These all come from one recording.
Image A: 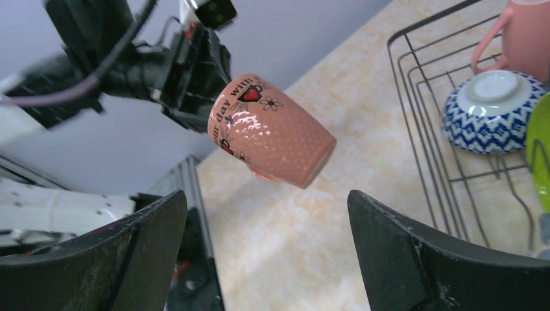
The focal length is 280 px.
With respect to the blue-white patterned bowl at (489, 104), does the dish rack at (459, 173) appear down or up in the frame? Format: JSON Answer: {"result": "down"}
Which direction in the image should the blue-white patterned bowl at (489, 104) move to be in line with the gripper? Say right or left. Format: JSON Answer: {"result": "left"}
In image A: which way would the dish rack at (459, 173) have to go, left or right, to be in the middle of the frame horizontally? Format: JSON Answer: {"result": "left"}
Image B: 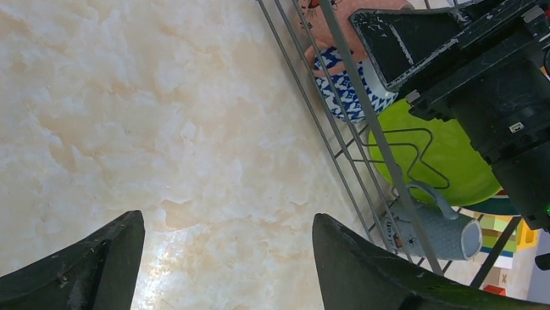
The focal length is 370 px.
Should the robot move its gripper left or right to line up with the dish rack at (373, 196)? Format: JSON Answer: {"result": "right"}
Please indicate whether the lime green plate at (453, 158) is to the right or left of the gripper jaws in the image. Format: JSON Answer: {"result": "right"}
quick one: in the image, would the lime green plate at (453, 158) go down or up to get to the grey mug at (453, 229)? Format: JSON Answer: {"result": "down"}
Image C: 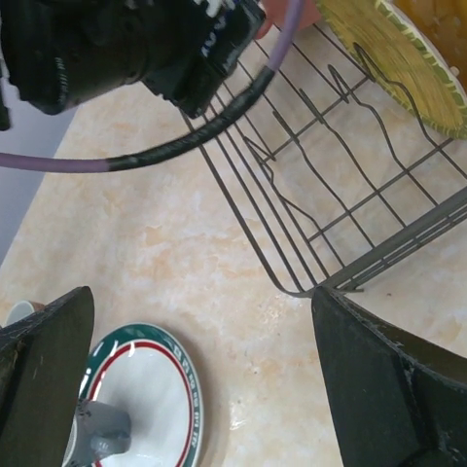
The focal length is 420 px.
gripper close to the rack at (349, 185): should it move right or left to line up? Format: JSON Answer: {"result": "right"}
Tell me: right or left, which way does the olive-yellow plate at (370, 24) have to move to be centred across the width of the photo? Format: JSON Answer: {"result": "left"}
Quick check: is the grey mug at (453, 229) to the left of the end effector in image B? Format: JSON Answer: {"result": false}
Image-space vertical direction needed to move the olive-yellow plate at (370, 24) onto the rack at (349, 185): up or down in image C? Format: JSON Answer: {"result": "down"}
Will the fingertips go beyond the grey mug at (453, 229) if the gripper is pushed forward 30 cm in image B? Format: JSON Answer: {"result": true}
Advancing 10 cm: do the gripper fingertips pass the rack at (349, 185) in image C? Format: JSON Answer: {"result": false}
